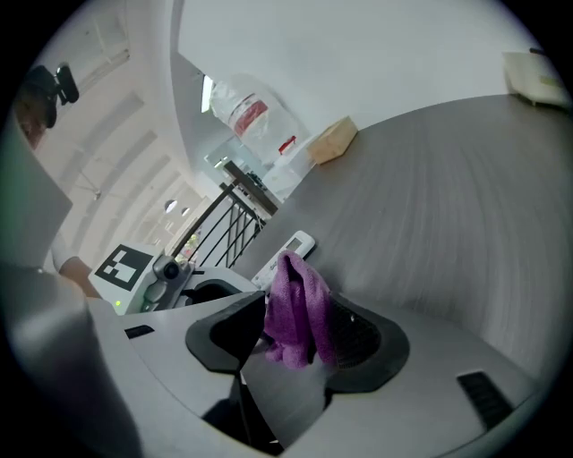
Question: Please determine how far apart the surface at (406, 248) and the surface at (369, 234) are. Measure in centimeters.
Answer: 5.0 cm

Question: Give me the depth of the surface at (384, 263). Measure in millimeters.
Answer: 123 mm

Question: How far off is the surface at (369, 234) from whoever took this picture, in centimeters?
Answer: 15.9 cm

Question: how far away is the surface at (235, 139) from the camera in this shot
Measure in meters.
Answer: 3.835 m

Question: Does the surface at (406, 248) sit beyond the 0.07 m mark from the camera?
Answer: Yes

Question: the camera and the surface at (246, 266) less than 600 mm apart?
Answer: Yes

